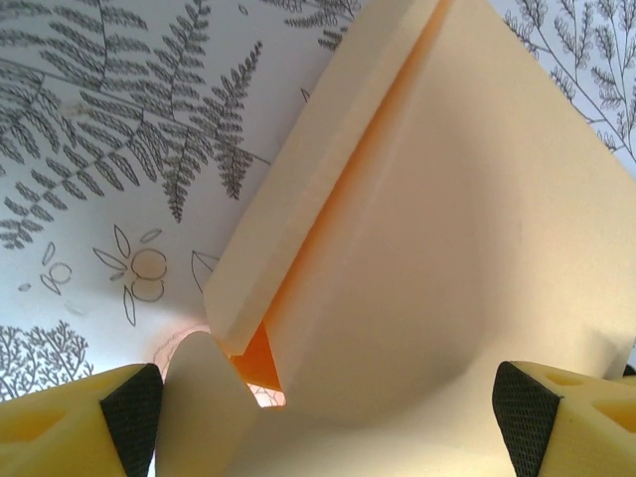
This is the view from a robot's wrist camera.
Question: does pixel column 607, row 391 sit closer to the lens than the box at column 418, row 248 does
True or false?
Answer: true

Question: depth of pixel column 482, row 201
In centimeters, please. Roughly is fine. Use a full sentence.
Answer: The camera sees pixel column 482, row 201 at a depth of 10cm.

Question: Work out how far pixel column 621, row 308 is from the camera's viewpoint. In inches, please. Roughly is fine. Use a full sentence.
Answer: Along the camera's viewing axis, pixel column 621, row 308 is 6in out.

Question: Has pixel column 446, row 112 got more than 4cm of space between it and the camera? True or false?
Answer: true

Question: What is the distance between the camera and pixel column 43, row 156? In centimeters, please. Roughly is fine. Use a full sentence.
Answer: Pixel column 43, row 156 has a depth from the camera of 11cm.

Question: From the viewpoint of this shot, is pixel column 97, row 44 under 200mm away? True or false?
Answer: true

